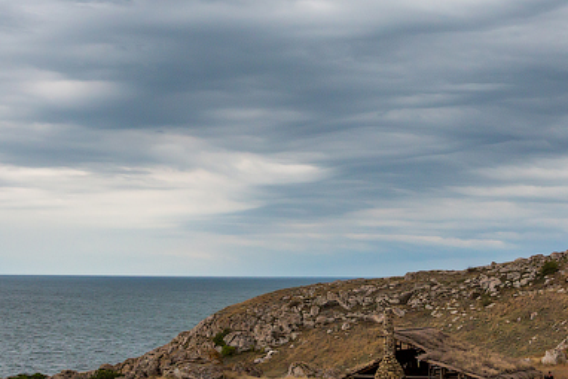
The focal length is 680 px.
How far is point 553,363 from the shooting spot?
57.8 m

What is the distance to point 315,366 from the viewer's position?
76.7m

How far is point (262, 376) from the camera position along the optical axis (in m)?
71.5

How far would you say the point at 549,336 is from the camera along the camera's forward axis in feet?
224

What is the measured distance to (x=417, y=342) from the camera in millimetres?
42644

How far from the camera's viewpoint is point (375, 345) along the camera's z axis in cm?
7793

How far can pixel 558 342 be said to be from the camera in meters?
65.7

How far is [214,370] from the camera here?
68442mm

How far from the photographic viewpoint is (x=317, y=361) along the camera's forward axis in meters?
78.4
